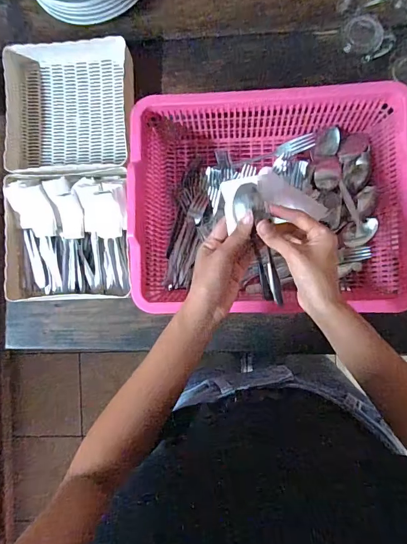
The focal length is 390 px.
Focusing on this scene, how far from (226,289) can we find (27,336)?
0.430m

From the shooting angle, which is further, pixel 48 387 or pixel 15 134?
pixel 48 387

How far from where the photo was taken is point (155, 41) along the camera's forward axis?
68.3 centimetres

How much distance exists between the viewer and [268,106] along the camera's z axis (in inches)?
24.20

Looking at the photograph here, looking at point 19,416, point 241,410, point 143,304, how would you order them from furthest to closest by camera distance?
point 19,416 → point 143,304 → point 241,410

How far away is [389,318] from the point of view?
646 millimetres

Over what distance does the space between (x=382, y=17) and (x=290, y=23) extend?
0.461 ft

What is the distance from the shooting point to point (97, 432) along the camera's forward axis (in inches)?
15.06

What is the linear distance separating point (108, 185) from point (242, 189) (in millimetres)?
257

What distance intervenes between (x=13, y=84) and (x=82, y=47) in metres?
0.137

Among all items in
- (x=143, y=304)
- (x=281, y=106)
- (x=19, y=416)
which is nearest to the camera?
(x=143, y=304)

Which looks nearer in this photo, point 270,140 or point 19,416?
point 270,140

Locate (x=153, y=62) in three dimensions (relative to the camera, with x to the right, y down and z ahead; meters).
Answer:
(-0.088, -0.364, 0.678)

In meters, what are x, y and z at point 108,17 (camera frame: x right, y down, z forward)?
(-0.163, -0.437, 0.668)

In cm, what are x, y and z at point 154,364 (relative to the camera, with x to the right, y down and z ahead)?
(-5.2, 9.9, 40.7)

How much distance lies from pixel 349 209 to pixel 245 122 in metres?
0.215

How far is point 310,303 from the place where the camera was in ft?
1.384

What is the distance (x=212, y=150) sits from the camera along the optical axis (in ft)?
2.076

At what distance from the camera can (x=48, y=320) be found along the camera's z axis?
675 mm

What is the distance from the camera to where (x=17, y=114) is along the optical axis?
2.188ft

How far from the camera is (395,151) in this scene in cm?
54.2
